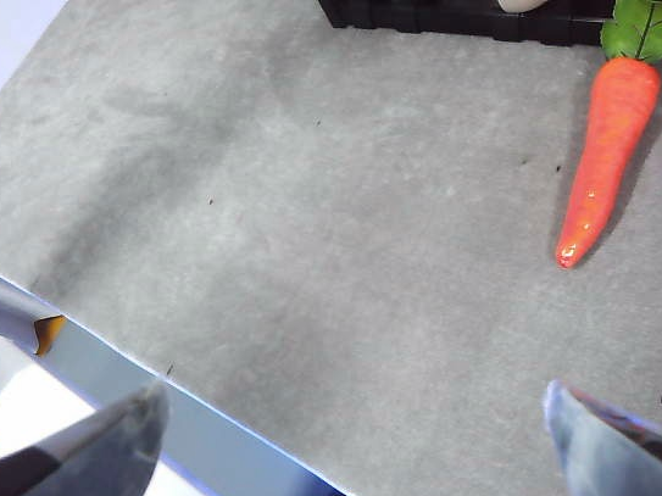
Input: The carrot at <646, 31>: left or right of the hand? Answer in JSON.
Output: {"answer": "right"}
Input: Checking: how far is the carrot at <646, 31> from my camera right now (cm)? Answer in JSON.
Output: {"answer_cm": 34.3}
